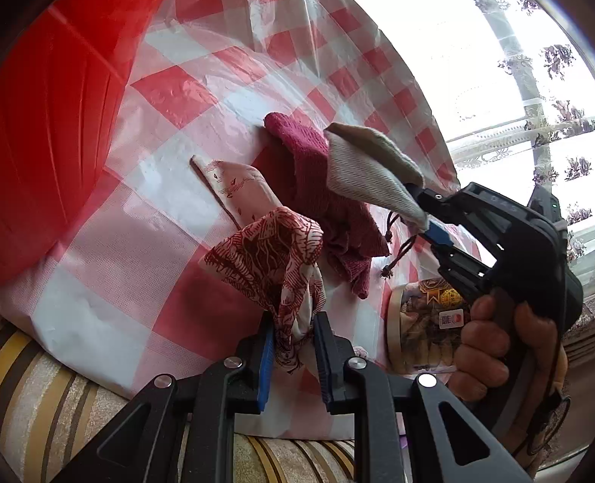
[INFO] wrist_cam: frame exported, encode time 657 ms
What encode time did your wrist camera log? 657 ms
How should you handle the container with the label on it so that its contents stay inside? Keep it upright and grip gently
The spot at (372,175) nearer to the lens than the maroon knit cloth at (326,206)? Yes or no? Yes.
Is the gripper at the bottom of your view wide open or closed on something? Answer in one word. Closed
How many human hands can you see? One hand
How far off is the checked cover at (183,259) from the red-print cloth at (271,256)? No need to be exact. 2 in.
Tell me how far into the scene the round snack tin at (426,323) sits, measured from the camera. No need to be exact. 9 in.
